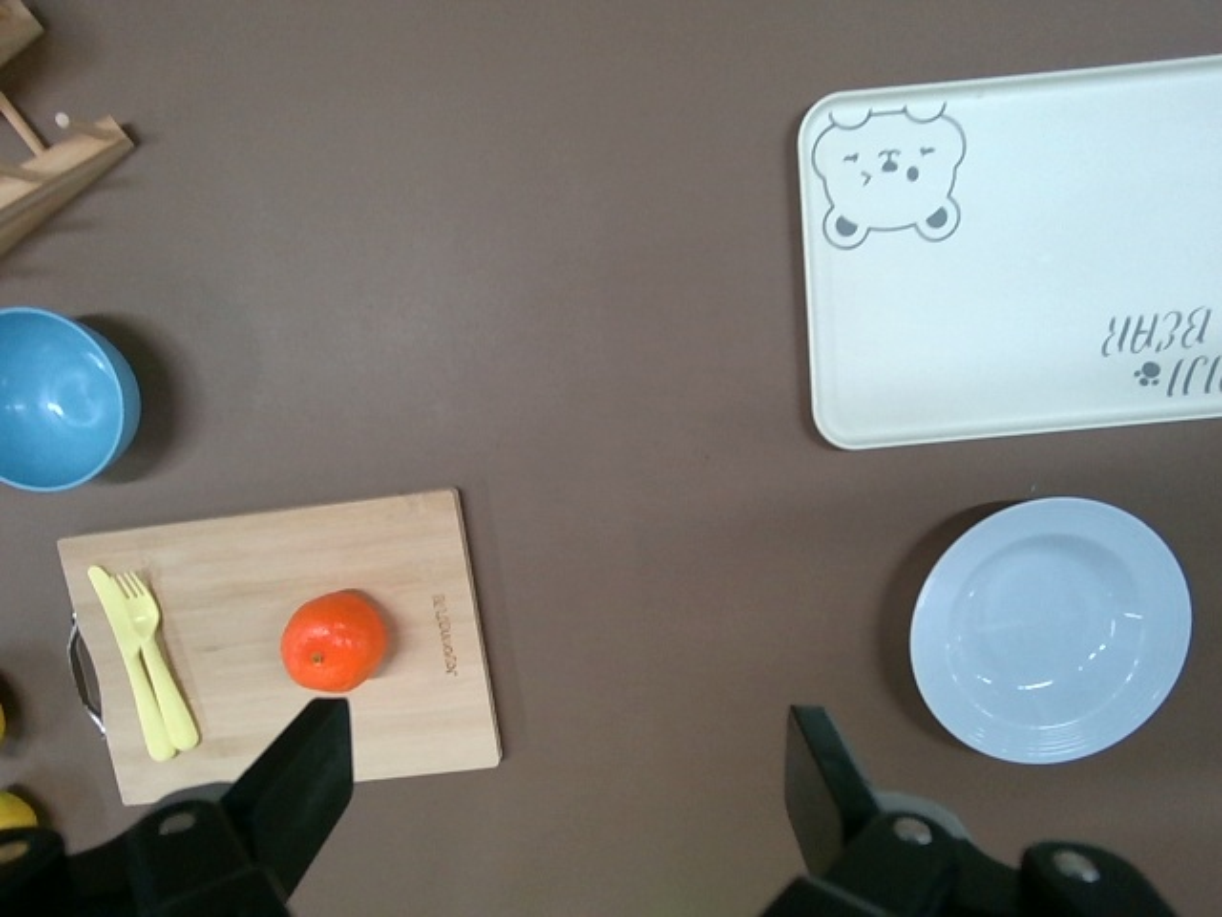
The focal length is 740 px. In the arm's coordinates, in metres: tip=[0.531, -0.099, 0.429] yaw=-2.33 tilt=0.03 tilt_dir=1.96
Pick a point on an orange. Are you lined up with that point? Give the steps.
Orange: pixel (335, 640)
Where the gripper would land: (611, 481)
Offset right in the image ≈ -0.207 m
Offset up in the image ≈ -0.106 m
Image right, in the arm's axes = (cos(yaw), sin(yaw)) = (cos(-2.33), sin(-2.33)) = (-0.688, -0.725)
Image up, in the arm's axes = (-sin(yaw), cos(yaw)) = (0.725, -0.688)
Move = offset right × image right + offset up × image up = -0.207 × (-0.688, -0.725) + (-0.106) × (0.725, -0.688) = (0.066, 0.223) m
Target = tip + move = (0.531, -0.099) + (0.066, 0.223) = (0.597, 0.124) m
Length of the move = √(0.066² + 0.223²) = 0.233 m
Lined up (within 0.02 m)? 0.233 ≥ 0.02, so no
